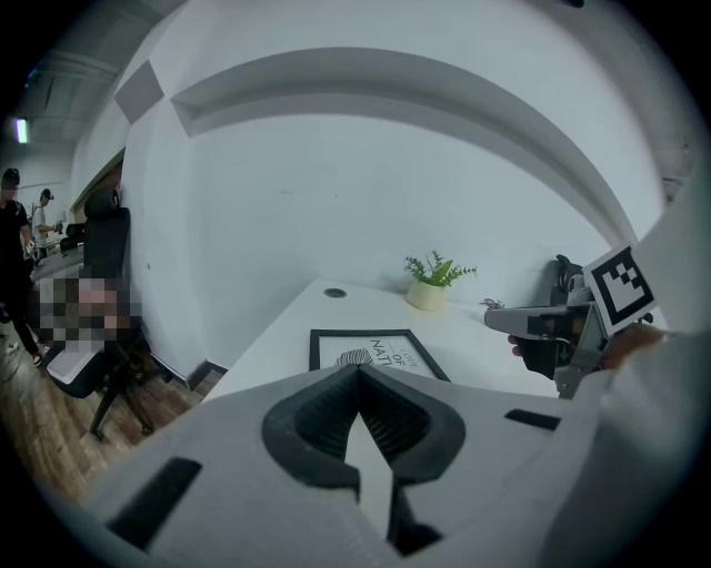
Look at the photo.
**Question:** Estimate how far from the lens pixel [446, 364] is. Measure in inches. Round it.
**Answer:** 11 in

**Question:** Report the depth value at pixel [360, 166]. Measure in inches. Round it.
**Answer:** 19 in

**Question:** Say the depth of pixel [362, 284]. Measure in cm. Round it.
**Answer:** 59 cm

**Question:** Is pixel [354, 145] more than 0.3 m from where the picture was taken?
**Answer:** yes

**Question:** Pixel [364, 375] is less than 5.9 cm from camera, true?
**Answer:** no

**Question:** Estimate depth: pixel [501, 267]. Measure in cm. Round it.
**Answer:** 53 cm

